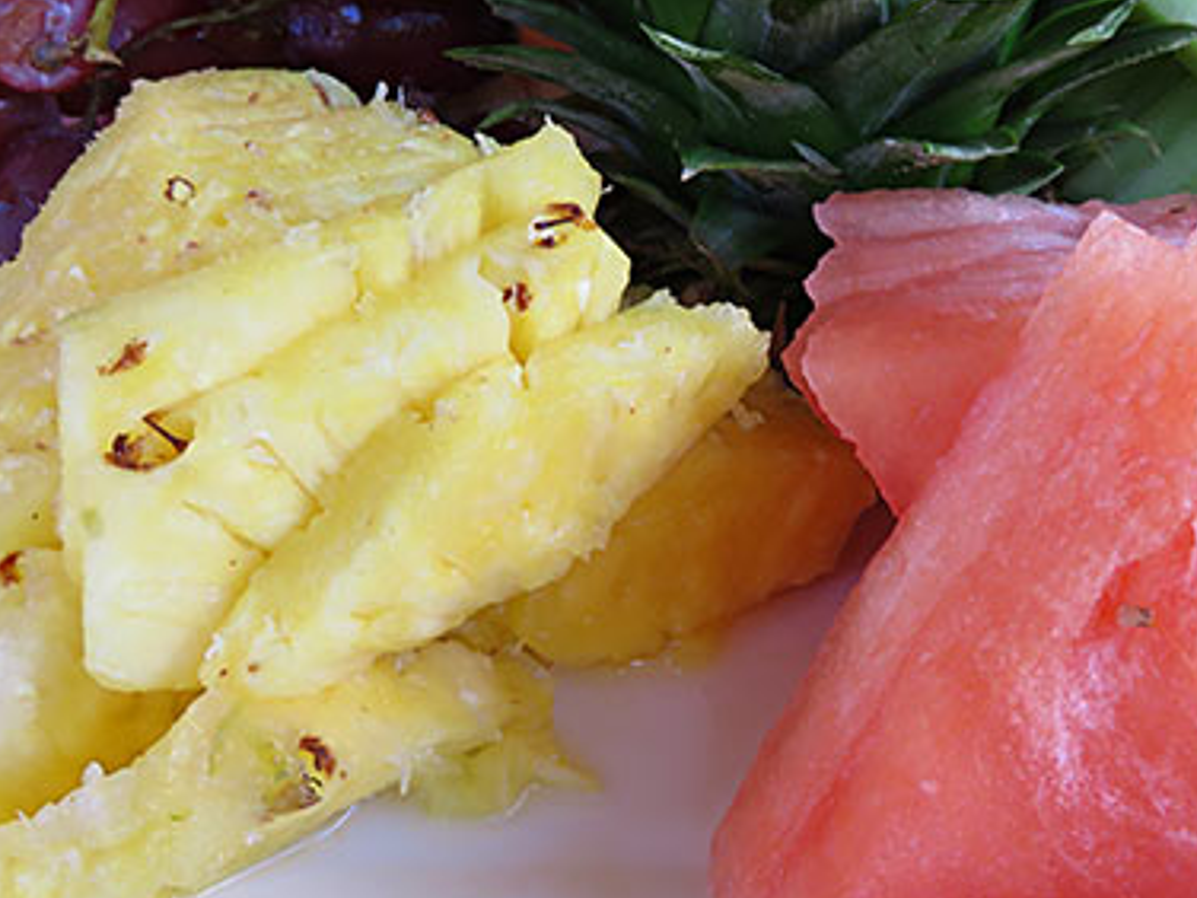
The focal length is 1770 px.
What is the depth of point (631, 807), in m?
0.21
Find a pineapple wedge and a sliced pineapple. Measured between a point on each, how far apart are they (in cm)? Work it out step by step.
Pineapple wedge: at (297, 383), depth ≈ 18.7 cm
Sliced pineapple: at (488, 495), depth ≈ 19.2 cm
Gap across the image ≈ 2.3 cm
Depth gap = 19.2 - 18.7 = 0.5 cm
Distance = sqrt(gap across the image^2 + depth gap^2) = sqrt(2.3^2 + 0.5^2) = 2.4 cm
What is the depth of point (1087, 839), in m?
0.19
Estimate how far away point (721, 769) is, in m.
0.22
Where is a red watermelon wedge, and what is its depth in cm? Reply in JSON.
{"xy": [1109, 651], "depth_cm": 18.6}
